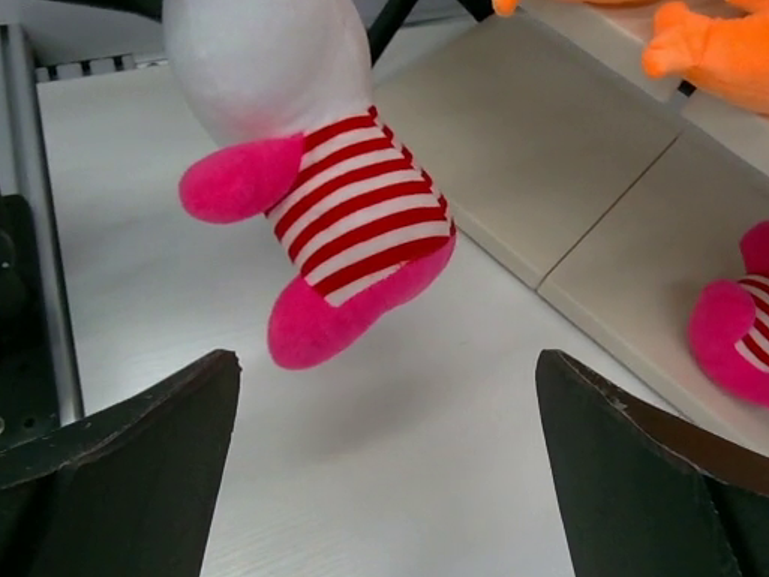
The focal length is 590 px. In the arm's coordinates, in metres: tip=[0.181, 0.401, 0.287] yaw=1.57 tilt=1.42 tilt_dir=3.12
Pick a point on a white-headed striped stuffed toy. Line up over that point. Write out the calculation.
White-headed striped stuffed toy: at (299, 144)
Where the gripper would land: (326, 530)
Offset right in the image ≈ -0.031 m
Offset up in the image ≈ 0.111 m
Image right, in the arm's axes = (cos(yaw), sin(yaw)) = (cos(1.57), sin(1.57)) = (0.001, 1.000)
Image up, in the arm's axes = (-sin(yaw), cos(yaw)) = (-1.000, 0.001)
Move = offset right × image right + offset up × image up = -0.031 × (0.001, 1.000) + 0.111 × (-1.000, 0.001) = (-0.111, -0.031) m
New position = tip + move = (0.181, 0.401) + (-0.111, -0.031) = (0.070, 0.370) m
Length of the move = √((-0.111)² + (-0.031)²) = 0.115 m
Lined up before the move (within 0.02 m)? 0.115 ≥ 0.02, so no
